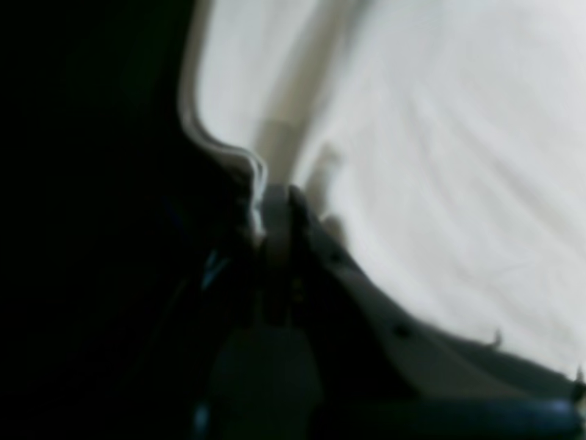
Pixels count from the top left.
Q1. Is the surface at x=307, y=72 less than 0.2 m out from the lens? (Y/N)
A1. Y

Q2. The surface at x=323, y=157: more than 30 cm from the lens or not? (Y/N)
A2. N

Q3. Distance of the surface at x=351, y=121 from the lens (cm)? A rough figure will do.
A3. Estimated at 15 cm.

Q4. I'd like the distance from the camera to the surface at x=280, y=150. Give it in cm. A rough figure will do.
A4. Estimated at 13 cm.

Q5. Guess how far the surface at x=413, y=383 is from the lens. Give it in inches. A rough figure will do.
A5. About 2 in from the camera.

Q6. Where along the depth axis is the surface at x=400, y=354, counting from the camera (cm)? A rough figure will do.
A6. The depth is 6 cm.

